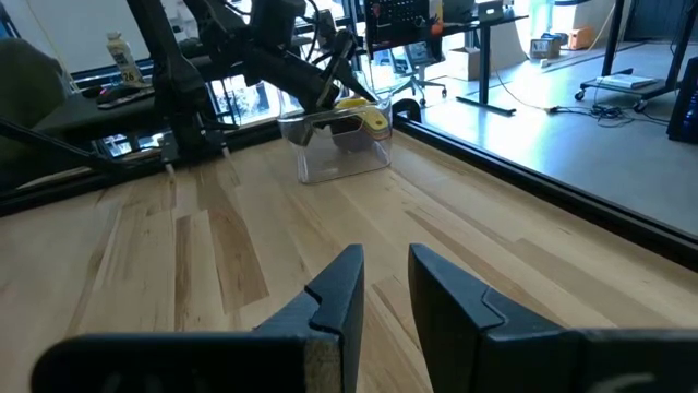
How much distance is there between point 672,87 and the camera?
265.0 centimetres

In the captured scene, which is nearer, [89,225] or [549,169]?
[89,225]

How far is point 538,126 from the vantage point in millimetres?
2705

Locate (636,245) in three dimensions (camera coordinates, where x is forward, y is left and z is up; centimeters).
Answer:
(32.7, -26.1, -4.4)

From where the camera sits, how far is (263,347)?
0.113 ft

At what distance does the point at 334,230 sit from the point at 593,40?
17.087ft

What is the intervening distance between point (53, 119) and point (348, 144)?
36.10 inches

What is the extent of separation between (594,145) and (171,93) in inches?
99.60

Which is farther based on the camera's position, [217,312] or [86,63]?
[86,63]

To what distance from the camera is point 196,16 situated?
1.771 feet

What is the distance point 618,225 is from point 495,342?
370 mm

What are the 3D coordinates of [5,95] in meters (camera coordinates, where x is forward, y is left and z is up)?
(1.049, 1.043, 0.302)

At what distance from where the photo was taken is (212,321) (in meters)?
0.325

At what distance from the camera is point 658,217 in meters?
1.605

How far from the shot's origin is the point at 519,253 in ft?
1.124

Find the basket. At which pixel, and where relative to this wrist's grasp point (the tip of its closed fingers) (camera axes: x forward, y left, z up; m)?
(328, 167), offset (0.451, 0.053, 0.065)

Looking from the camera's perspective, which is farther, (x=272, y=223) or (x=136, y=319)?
(x=272, y=223)

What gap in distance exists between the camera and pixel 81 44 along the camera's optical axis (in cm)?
241.5
